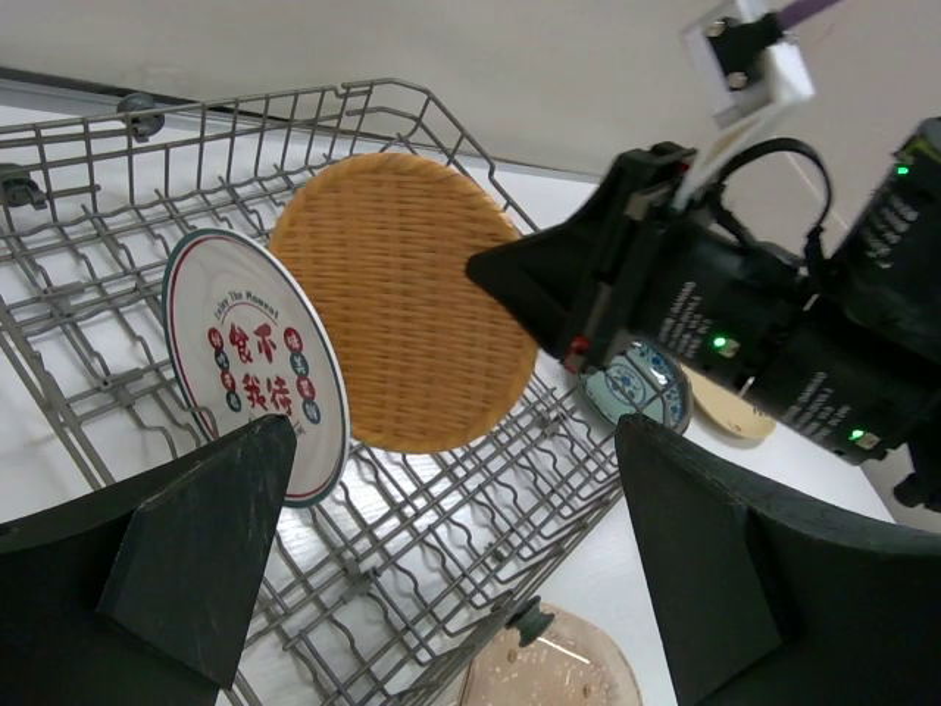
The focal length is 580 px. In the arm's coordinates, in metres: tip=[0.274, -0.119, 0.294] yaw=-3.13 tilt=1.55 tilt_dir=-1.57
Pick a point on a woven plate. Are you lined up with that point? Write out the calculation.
Woven plate: pixel (377, 239)
Going straight down, the gripper lands at: (278, 644)
Gap right in the picture ≈ -0.009 m (measured in the arm's xy plane; from this camera angle, the point appears right of the landing spot)
Gap up in the picture ≈ 0.177 m
Picture right, in the arm's axes = (cos(yaw), sin(yaw)) = (cos(-3.13), sin(-3.13)) = (-1.000, -0.012)
Picture up, in the arm's axes = (-sin(yaw), cos(yaw)) = (0.012, -1.000)
Move = gap right × picture right + gap up × picture up = -0.009 × (-1.000, -0.012) + 0.177 × (0.012, -1.000) = (0.011, -0.177) m
New position = tip + move = (0.274, -0.119) + (0.011, -0.177) = (0.285, -0.296) m
Length of the move = √(0.011² + (-0.177)²) = 0.177 m
Lined up (within 0.02 m)? 0.177 ≥ 0.02, so no
